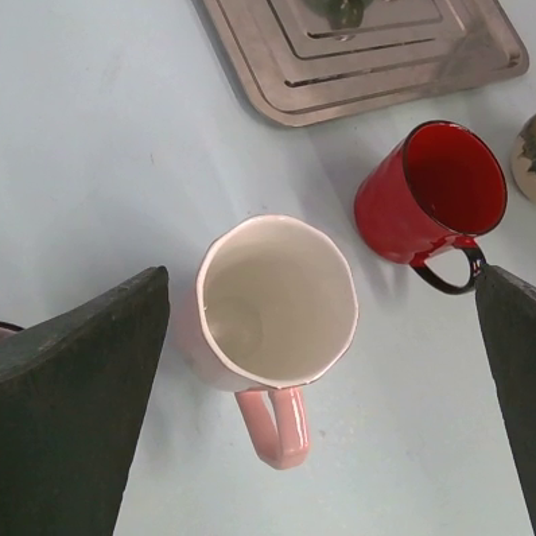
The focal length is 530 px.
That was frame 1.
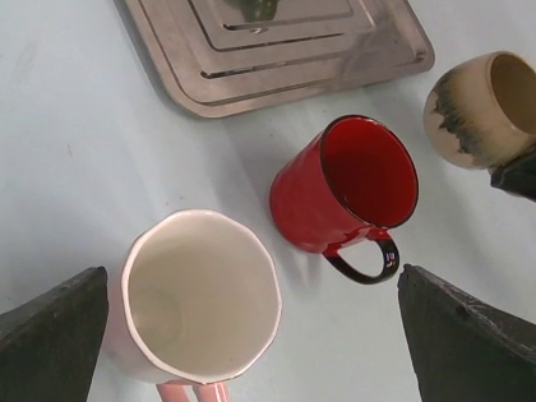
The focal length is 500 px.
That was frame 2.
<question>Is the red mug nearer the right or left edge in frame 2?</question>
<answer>right</answer>
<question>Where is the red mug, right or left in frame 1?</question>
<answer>right</answer>
